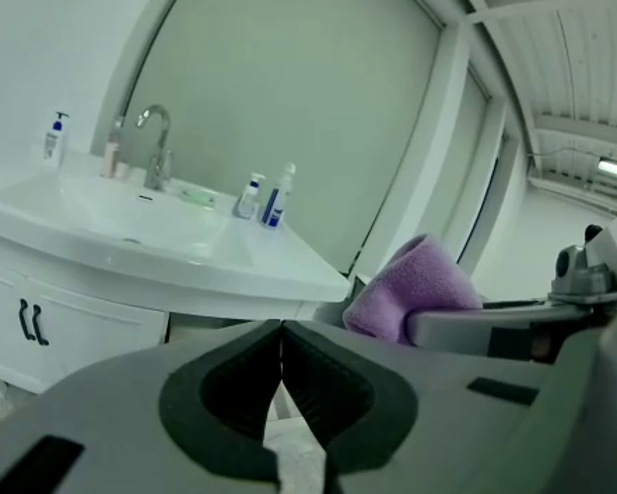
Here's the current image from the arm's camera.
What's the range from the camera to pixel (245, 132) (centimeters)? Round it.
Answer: 83 cm
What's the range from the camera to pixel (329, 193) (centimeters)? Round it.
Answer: 120 cm
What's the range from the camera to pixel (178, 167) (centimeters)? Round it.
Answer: 76 cm
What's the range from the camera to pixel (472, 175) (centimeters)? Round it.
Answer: 182 cm
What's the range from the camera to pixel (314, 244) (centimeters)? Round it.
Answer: 131 cm
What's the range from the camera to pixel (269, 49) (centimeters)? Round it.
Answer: 69 cm
